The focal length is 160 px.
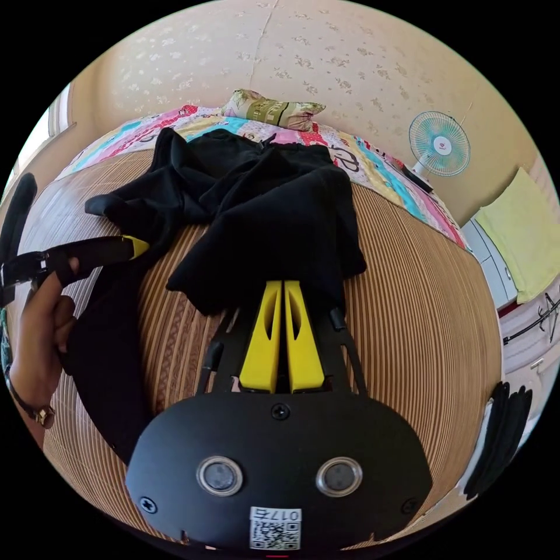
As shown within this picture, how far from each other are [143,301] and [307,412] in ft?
0.635

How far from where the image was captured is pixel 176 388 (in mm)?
119

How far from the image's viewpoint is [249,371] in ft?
0.204

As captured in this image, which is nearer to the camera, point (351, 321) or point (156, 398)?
point (156, 398)

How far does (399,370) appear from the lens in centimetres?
17.0

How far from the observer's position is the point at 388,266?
0.252 metres

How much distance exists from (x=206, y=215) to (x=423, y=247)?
49.3 centimetres

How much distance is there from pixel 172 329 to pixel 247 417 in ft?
0.463

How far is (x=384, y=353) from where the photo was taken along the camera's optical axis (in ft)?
0.580

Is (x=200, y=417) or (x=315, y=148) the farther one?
(x=315, y=148)

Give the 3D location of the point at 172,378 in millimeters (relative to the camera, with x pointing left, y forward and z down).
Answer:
(104, 123, 89)

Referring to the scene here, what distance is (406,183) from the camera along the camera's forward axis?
1.926 feet

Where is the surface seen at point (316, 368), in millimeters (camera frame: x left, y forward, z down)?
(-15, 64, 35)

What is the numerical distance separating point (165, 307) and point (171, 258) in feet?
0.209

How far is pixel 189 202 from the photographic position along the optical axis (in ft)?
0.676

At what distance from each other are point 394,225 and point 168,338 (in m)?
0.474

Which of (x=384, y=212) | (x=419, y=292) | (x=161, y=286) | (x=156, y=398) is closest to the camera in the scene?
(x=156, y=398)

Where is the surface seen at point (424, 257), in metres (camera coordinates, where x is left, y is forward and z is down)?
(-0.352, 0.304, -0.069)

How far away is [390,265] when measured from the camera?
0.254 m

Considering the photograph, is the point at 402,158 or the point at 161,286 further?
the point at 402,158

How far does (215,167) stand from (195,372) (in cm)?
34.8

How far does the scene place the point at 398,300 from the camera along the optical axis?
221 mm

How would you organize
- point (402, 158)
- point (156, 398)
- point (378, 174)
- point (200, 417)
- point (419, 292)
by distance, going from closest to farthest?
point (200, 417)
point (156, 398)
point (419, 292)
point (378, 174)
point (402, 158)
